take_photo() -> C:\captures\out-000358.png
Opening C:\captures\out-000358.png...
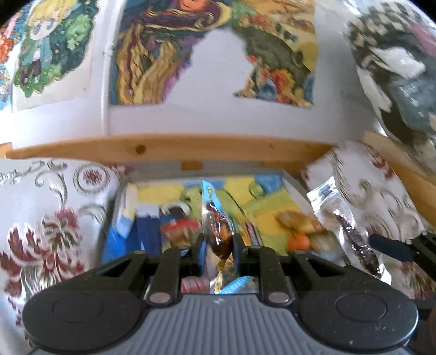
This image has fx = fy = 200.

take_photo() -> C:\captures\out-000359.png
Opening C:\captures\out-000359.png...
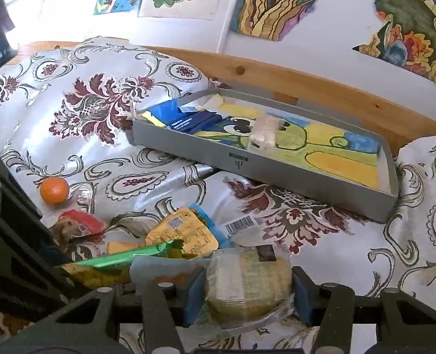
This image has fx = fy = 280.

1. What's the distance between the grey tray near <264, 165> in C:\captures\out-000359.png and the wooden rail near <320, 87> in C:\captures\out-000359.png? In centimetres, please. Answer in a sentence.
The straight-line distance between the grey tray near <264, 165> in C:\captures\out-000359.png and the wooden rail near <320, 87> in C:\captures\out-000359.png is 29.0 cm.
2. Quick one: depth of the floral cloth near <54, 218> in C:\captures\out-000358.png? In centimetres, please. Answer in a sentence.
From where the picture was taken, the floral cloth near <54, 218> in C:\captures\out-000358.png is about 20.9 cm away.
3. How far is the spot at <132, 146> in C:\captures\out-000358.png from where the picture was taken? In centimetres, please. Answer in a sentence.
The scene depth at the spot at <132, 146> in C:\captures\out-000358.png is 36.9 cm.
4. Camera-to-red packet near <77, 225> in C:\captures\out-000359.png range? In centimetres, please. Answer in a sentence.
The red packet near <77, 225> in C:\captures\out-000359.png is at a depth of 25.9 cm.
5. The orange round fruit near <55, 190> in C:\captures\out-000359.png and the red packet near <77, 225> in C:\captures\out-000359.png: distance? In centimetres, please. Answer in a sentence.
In the real scene, the orange round fruit near <55, 190> in C:\captures\out-000359.png and the red packet near <77, 225> in C:\captures\out-000359.png are separated by 6.1 cm, point to point.
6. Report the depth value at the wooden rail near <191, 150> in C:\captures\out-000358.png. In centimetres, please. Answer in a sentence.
From where the picture was taken, the wooden rail near <191, 150> in C:\captures\out-000358.png is about 40.7 cm away.
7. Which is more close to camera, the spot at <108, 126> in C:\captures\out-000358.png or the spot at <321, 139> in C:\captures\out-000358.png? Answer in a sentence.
When the spot at <108, 126> in C:\captures\out-000358.png and the spot at <321, 139> in C:\captures\out-000358.png are compared by distance to the camera, the closer is the spot at <108, 126> in C:\captures\out-000358.png.
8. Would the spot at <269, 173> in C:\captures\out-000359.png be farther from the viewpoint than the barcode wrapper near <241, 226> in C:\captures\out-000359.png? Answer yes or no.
yes
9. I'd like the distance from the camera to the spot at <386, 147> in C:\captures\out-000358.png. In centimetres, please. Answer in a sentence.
From the lens, the spot at <386, 147> in C:\captures\out-000358.png is about 45.3 cm away.
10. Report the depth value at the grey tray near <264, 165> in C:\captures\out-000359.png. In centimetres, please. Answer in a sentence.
The depth of the grey tray near <264, 165> in C:\captures\out-000359.png is 30.5 cm.
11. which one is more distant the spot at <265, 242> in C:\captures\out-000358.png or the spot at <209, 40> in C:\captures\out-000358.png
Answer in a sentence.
Of the spot at <265, 242> in C:\captures\out-000358.png and the spot at <209, 40> in C:\captures\out-000358.png, the one sitting further away is the spot at <209, 40> in C:\captures\out-000358.png.
